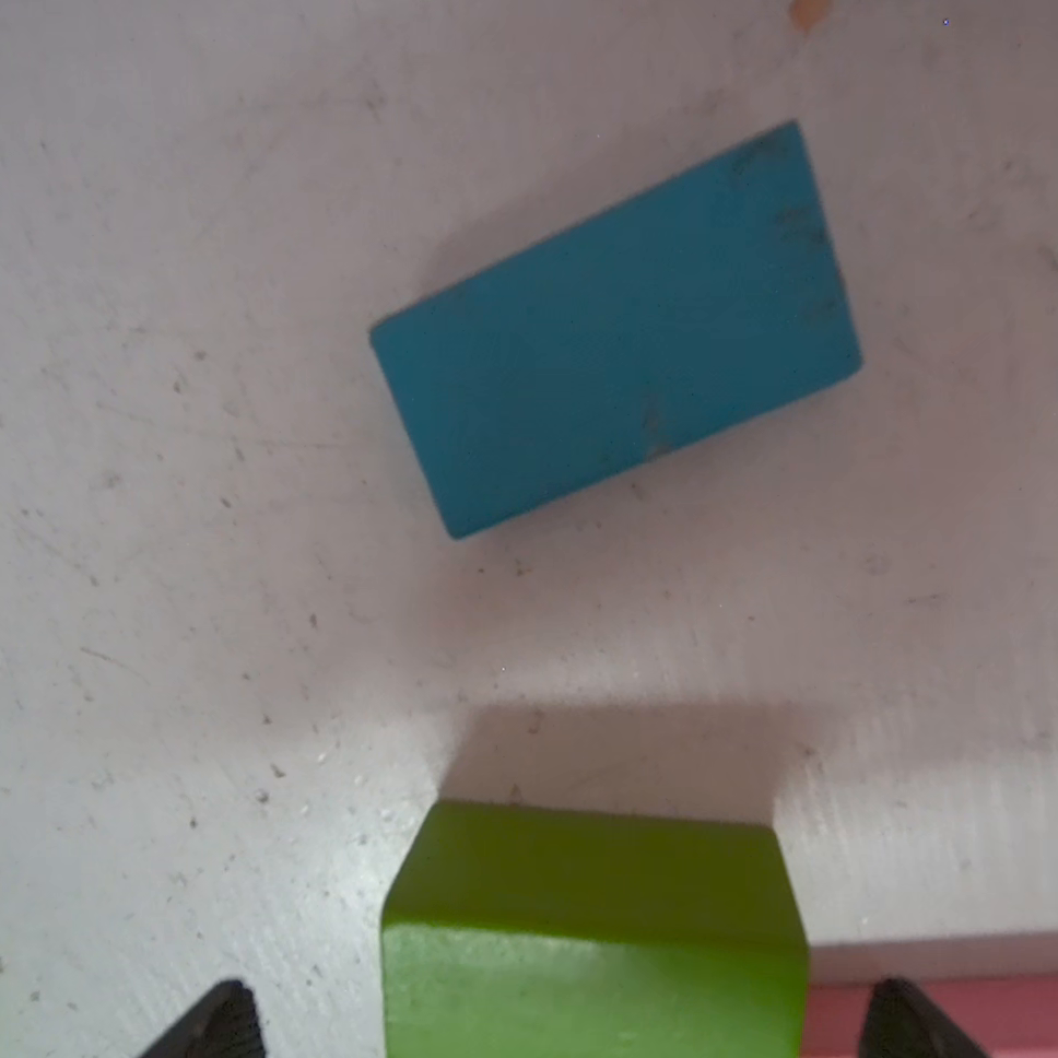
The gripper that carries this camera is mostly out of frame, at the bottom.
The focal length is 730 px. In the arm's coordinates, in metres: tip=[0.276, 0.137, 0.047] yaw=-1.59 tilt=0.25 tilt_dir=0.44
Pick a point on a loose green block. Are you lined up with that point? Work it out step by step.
Loose green block: pixel (590, 970)
Where the gripper would land: (588, 954)
Gap right in the image ~ 0.000 m
Gap up in the image ~ -0.002 m
Image right, in the arm's axes = (cos(yaw), sin(yaw)) = (cos(-1.59), sin(-1.59)) = (-0.019, -1.000)
Image up, in the arm's axes = (-sin(yaw), cos(yaw)) = (1.000, -0.019)
Move = gap right * image right + gap up * image up = 0.000 * (-0.019, -1.000) + (-0.002) * (1.000, -0.019) = (-0.002, 0.000) m
Target = tip + move = (0.276, 0.137) + (-0.002, 0.000) = (0.274, 0.137) m
Length of the move = sqrt((-0.002)**2 + 0.000**2) = 0.002 m
Lined up (within 0.02 m)? 0.002 < 0.02, so yes
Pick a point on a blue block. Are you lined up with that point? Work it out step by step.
Blue block: pixel (618, 329)
Where the gripper would land: (588, 954)
Gap right in the image ~ 0.002 m
Gap up in the image ~ 0.082 m
Image right, in the arm's axes = (cos(yaw), sin(yaw)) = (cos(-1.59), sin(-1.59)) = (-0.019, -1.000)
Image up, in the arm's axes = (-sin(yaw), cos(yaw)) = (1.000, -0.019)
Move = gap right * image right + gap up * image up = 0.002 * (-0.019, -1.000) + 0.082 * (1.000, -0.019) = (0.082, -0.004) m
Target = tip + move = (0.276, 0.137) + (0.082, -0.004) = (0.358, 0.133) m
Length of the move = sqrt(0.082**2 + (-0.004)**2) = 0.082 m
Lined up (within 0.02 m)? 0.082 >= 0.02, so no
